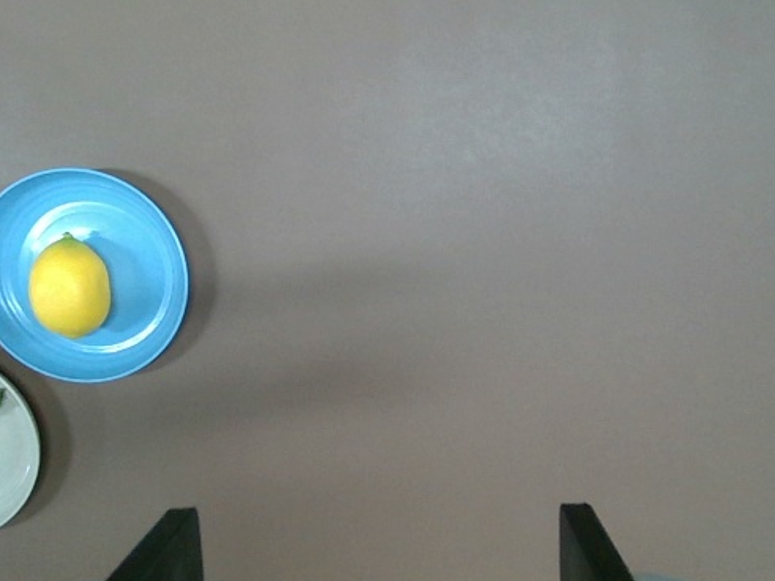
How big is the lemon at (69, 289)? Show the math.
Physical span ≈ 7.9 cm
Opposite edges: (43, 251), (96, 328)
Span in pixels = √((96 − 43)² + (328 − 251)²) = 93 px
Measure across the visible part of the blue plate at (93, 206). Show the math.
Physical span ≈ 19.6 cm
Opposite edges: (78, 169), (78, 381)
Span in pixels = 381 − 169 = 212 px
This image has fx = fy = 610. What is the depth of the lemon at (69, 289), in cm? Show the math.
Distance from the camera = focal length × physical span / span in pixels = 610 × 7.9 / 93 = 51.8 cm
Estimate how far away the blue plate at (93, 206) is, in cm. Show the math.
Distance from the camera = focal length × physical span / span in pixels = 610 × 19.6 / 212 = 56.4 cm
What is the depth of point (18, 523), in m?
0.617
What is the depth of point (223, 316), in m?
0.587
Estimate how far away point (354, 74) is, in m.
0.554
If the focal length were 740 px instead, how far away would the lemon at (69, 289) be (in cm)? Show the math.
Distance from the camera = focal length × physical span / span in pixels = 740 × 7.9 / 93 = 62.9 cm
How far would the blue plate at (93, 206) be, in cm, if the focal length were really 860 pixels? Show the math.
Distance from the camera = focal length × physical span / span in pixels = 860 × 19.6 / 212 = 79.5 cm
